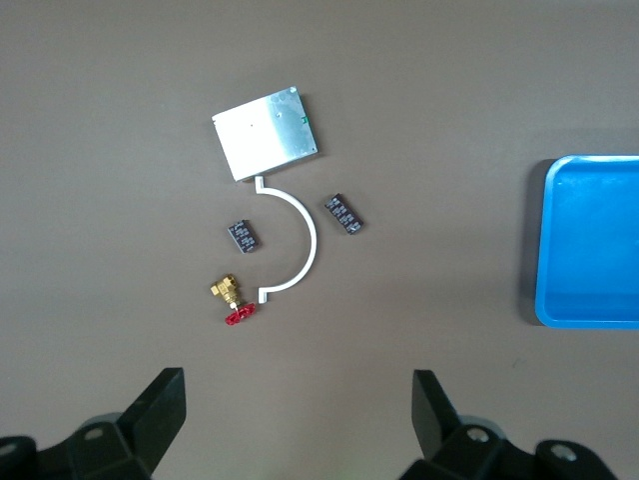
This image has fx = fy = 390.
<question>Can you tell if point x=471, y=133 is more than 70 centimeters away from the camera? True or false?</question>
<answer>False.</answer>
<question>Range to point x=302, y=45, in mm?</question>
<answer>576 millimeters.</answer>
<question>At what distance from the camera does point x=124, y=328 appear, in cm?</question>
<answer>64.6 centimeters.</answer>
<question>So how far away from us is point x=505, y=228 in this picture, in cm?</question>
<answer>60.8 centimeters.</answer>
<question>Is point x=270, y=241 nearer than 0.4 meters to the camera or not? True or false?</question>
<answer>False.</answer>
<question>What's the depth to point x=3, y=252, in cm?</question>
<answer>63.2 centimeters.</answer>
